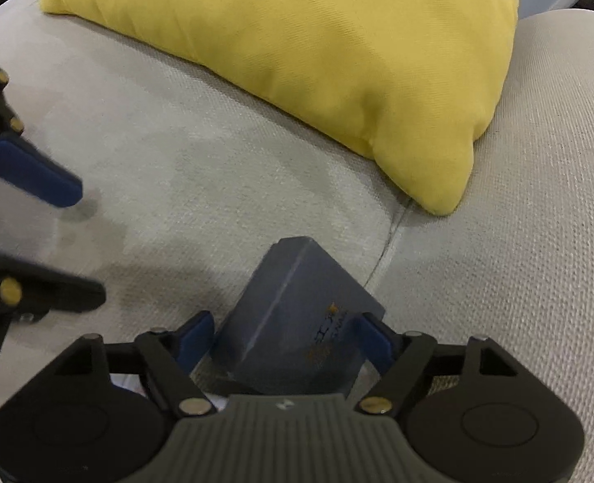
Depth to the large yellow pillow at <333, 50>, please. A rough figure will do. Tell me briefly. 148 mm or so.
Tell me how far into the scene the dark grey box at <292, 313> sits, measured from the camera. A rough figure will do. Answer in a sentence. It's 119 mm away.
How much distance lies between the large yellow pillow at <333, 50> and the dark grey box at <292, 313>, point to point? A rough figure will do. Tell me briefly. roughly 142 mm
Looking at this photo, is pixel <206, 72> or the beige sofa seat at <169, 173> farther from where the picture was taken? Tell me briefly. Pixel <206, 72>.
